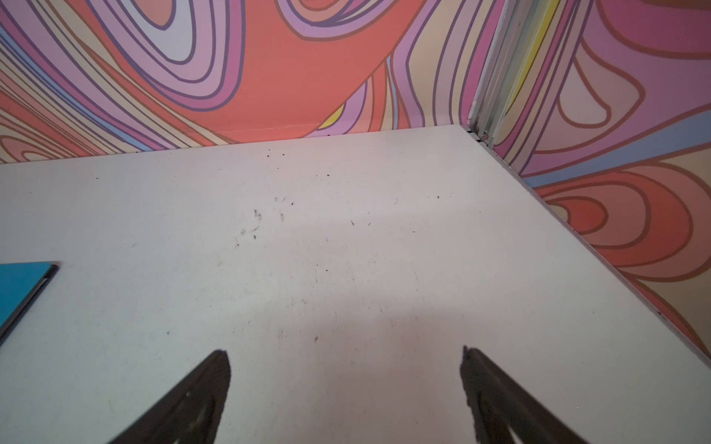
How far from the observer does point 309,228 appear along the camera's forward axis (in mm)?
251

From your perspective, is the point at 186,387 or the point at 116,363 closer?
the point at 186,387

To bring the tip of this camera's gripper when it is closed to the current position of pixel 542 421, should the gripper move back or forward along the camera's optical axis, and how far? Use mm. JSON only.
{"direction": "back", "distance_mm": 35}

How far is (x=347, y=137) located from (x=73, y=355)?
0.355m

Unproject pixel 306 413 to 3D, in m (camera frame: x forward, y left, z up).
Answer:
(0.146, 0.021, -0.106)

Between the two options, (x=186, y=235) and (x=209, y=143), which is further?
(x=209, y=143)

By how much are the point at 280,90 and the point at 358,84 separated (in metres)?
0.114

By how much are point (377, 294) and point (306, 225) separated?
0.099 metres

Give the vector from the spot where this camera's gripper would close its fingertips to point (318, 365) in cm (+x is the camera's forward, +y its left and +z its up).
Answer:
(6.9, 1.5, -3.9)

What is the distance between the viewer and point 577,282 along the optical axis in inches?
7.88

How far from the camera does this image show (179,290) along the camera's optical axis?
0.206m

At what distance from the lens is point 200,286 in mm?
208

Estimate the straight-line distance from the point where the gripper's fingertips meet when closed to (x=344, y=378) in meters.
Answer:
0.078

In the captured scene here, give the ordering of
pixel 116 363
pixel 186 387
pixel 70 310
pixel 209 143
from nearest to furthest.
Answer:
pixel 186 387
pixel 116 363
pixel 70 310
pixel 209 143

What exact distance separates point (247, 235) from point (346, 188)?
12.0cm

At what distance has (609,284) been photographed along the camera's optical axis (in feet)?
0.653

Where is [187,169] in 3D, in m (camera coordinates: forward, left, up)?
(0.328, 0.205, 0.064)

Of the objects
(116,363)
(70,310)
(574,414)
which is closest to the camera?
(574,414)

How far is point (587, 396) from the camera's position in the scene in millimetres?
148

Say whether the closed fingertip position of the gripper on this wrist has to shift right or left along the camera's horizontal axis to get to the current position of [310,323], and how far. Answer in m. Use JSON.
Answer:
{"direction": "left", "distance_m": 0.023}

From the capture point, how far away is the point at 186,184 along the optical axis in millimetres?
307

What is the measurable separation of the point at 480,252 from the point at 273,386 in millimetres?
194

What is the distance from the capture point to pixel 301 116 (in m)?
0.389

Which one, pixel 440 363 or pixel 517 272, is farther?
pixel 517 272

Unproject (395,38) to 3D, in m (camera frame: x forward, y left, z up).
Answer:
(0.333, -0.071, 0.229)

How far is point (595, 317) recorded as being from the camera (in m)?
0.180

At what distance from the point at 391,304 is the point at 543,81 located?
0.320 metres
